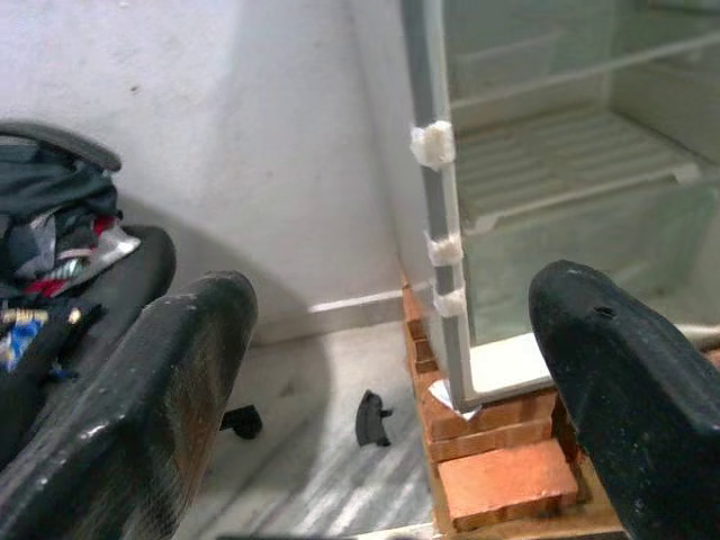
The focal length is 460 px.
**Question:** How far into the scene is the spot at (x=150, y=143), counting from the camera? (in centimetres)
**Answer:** Approximately 85.8 centimetres.

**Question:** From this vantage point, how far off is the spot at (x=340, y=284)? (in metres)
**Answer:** Approximately 1.048 metres.

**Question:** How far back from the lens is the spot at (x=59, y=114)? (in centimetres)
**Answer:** Approximately 81.8 centimetres.

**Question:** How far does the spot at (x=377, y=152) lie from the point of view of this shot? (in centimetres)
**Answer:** Approximately 88.1 centimetres.

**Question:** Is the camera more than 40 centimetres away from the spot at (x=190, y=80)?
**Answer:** Yes.

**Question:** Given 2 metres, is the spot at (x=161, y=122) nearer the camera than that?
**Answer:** Yes.

